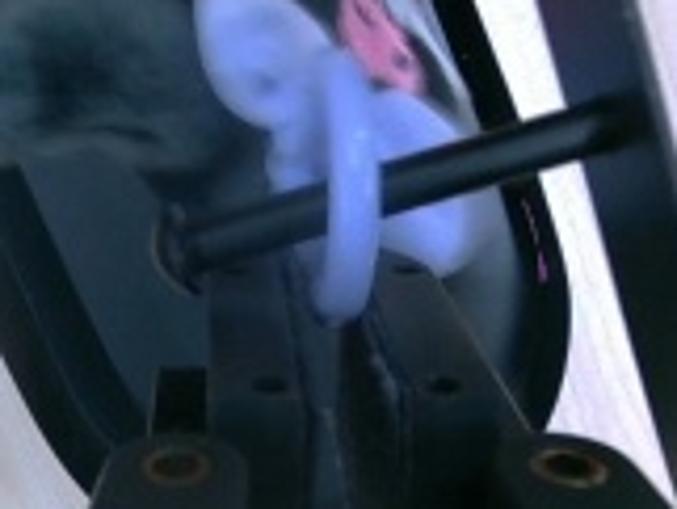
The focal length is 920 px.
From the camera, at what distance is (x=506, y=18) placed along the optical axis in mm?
264

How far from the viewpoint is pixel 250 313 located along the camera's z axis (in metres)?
0.091

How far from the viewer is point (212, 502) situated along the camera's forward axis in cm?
6.3

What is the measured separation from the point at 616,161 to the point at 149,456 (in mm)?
51

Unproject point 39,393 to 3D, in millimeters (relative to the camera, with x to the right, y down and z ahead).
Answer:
(-91, 42, 269)

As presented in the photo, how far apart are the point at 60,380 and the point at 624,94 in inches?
8.93

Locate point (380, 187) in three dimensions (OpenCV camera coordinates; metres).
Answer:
(0.004, -0.006, 0.084)

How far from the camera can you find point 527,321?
27.6cm

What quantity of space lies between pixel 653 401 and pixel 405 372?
0.025 meters

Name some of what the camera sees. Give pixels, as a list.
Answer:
- pale ring (351, 212)

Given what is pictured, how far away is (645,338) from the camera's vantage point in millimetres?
98

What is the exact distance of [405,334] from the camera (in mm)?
87

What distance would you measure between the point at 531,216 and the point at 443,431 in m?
0.202

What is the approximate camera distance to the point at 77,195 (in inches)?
10.63

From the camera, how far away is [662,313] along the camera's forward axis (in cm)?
9.2
